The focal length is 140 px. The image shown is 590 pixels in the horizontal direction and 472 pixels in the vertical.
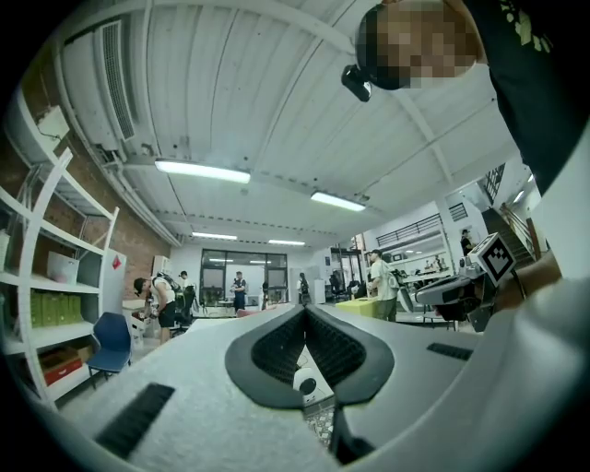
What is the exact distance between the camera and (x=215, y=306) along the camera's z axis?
400.2 cm

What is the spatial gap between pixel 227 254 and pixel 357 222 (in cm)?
433.8

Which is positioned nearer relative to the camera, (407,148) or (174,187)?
(407,148)

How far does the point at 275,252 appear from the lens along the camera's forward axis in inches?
193.70

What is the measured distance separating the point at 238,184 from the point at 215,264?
3.26 meters

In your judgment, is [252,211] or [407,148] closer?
[407,148]

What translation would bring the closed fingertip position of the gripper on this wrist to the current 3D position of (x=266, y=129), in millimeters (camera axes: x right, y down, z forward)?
(-397, -1300, 1257)

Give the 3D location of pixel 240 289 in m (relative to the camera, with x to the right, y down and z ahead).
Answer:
(-1.881, 1.674, 4.006)

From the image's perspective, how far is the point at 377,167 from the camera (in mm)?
1980

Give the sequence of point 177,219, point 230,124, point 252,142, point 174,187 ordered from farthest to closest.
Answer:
point 177,219 > point 174,187 > point 252,142 > point 230,124

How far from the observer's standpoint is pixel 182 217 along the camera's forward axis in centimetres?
283.7

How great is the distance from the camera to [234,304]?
3986 mm

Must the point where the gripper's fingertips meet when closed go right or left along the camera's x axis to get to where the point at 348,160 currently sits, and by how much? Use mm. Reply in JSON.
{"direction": "right", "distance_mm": 718}

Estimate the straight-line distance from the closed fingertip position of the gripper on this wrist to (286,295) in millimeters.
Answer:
5020

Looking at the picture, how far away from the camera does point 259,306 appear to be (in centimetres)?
451.1

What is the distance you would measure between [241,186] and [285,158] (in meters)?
0.98

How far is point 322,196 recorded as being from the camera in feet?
6.99

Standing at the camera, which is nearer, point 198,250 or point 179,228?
point 179,228

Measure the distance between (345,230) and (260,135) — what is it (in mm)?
3775

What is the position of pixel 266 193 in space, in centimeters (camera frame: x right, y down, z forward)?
(-62.7, -81.3, 250.8)

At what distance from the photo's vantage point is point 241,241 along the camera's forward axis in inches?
181.36

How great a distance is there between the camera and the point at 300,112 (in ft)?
3.92

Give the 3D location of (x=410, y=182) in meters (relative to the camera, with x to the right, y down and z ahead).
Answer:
(2.212, -1.095, 2.269)

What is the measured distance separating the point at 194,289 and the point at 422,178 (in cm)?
546.2

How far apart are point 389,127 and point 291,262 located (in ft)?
14.85

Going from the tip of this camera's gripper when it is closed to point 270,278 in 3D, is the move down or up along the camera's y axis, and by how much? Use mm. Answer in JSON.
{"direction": "down", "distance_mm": 1422}

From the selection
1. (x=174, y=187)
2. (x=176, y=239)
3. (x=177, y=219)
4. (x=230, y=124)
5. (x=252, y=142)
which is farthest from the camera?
(x=176, y=239)
